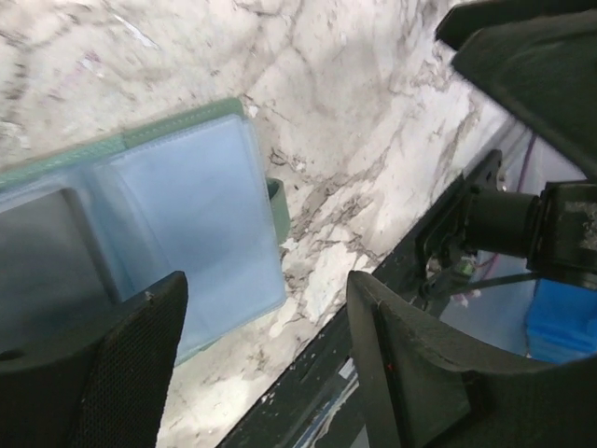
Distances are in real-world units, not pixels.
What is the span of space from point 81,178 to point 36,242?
25mm

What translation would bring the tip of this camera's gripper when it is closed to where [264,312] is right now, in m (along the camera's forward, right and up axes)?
(0.048, -0.005, -0.023)

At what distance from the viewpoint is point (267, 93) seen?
0.200 metres

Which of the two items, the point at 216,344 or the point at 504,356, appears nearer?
the point at 504,356

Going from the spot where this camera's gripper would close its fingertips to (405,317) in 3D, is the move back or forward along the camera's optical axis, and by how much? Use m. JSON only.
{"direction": "back", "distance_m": 0.052}

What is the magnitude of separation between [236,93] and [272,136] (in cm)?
3.1

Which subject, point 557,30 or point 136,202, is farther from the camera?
point 136,202

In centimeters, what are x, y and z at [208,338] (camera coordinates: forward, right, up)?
(18.4, -4.1, -5.3)

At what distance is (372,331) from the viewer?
111mm

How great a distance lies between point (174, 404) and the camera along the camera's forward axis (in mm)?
190

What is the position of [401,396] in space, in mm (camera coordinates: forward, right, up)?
(85, 22, -36)

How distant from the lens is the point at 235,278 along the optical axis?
18.6 cm

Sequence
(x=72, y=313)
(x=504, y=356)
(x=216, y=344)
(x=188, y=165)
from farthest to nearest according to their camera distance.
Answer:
(x=216, y=344) > (x=188, y=165) > (x=72, y=313) > (x=504, y=356)

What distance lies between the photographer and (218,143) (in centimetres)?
16.3

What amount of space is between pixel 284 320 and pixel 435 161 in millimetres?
208

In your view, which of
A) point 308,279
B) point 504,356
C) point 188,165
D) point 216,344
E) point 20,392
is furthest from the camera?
point 308,279

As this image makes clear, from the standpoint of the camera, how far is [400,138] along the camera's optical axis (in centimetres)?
30.7

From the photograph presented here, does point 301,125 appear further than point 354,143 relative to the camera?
No

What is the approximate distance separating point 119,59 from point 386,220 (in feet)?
0.727

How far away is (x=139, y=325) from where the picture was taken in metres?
0.097

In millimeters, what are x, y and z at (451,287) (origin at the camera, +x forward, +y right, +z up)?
(409, 153, -64)

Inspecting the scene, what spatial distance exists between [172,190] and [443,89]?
0.904 feet

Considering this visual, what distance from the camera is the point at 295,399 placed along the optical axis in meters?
0.264

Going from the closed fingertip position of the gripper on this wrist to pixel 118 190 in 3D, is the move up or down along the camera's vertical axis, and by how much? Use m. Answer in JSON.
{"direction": "up", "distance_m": 0.032}

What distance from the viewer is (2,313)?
0.120 m

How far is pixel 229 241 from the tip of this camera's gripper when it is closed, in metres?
0.039

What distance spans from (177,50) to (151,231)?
2.87 inches
